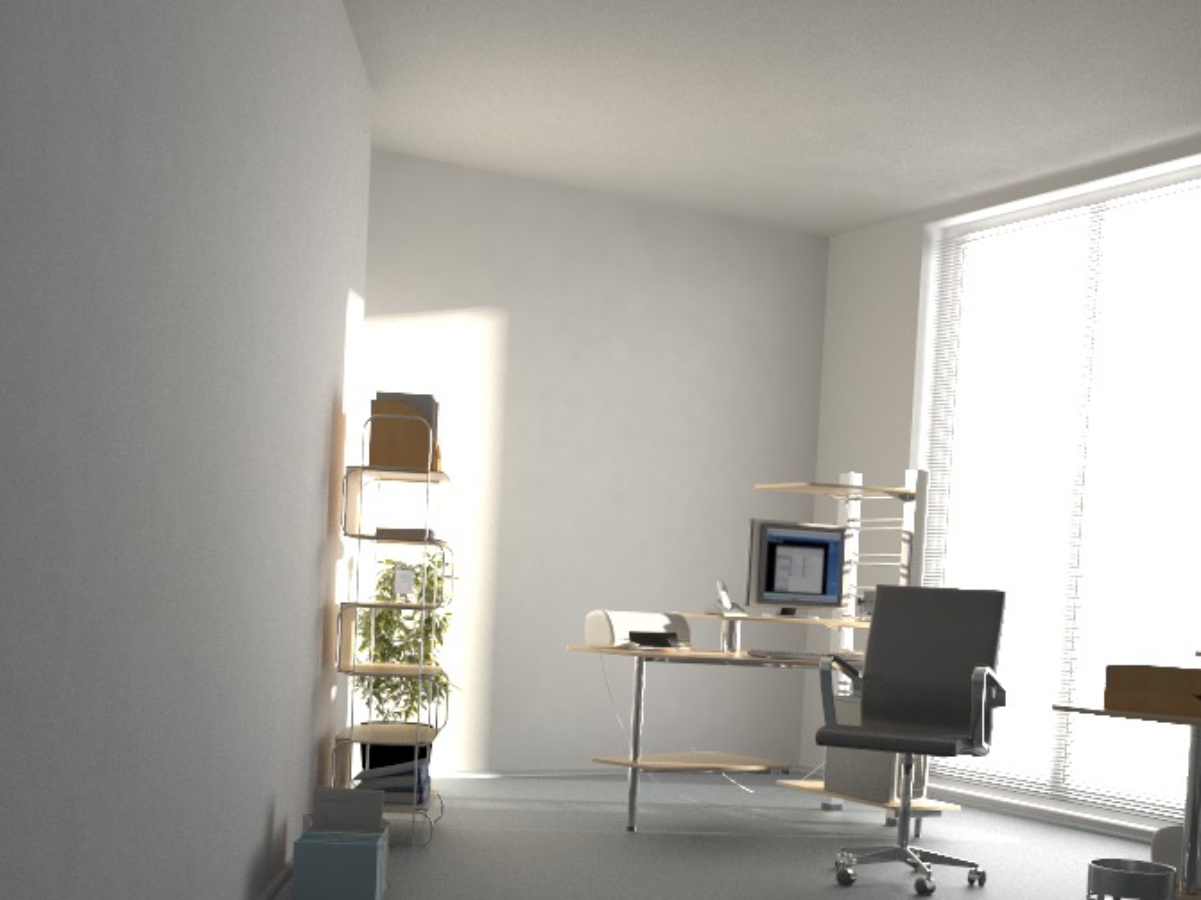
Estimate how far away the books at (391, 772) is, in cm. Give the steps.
Edge pixels: (354, 782), (428, 772)
Real size ≈ 28.5 cm
Size in the image = sqrt((428 - 354)^2 + (782 - 772)^2) = 75 px
Focal length ≈ 1590 px
Distance = focal length * real size / size in the image = 1590 * 28.5 / 75 = 604.2 cm
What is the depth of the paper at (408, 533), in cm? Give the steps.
Edge pixels: (374, 534), (435, 534)
Real size ≈ 23.8 cm
Size in the image = 435 - 374 = 61 px
Distance = focal length * real size / size in the image = 1590 * 23.8 / 61 = 620.4 cm
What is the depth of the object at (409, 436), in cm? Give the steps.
Edge pixels: (404, 394), (404, 470)
Real size ≈ 28.4 cm
Size in the image = 470 - 394 = 76 px
Distance = focal length * real size / size in the image = 1590 * 28.4 / 76 = 594.2 cm
